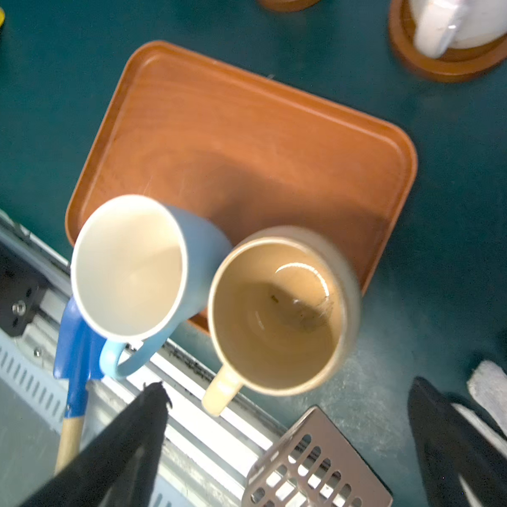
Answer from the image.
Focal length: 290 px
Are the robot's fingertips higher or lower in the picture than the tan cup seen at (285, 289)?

In the picture, the robot's fingertips appear lower than the tan cup seen at (285, 289).

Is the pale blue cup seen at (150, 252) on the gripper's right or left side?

Looks like left.

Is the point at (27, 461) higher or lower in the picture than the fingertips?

In the picture, the point at (27, 461) appears lower than the fingertips.

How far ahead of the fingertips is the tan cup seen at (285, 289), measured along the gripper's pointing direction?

Around 14.1 cm forward.

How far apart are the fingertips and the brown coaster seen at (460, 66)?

The fingertips are 26.9 cm from the brown coaster seen at (460, 66).

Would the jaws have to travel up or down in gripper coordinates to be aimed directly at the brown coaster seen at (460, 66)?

In gripper coordinates, the vertical direction toward the brown coaster seen at (460, 66) is up.

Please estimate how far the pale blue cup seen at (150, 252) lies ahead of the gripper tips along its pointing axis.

12.6 cm more.

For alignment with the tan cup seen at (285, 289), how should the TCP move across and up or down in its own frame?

To line the gripper up with the tan cup seen at (285, 289) in its own frame, it should move 0.7 cm right and 6.5 cm down.

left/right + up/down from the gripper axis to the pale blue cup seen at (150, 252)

In the tool frame, pointing the fingers straight at the pale blue cup seen at (150, 252) calls for a shift of 9.6 cm left and 2.1 cm down.

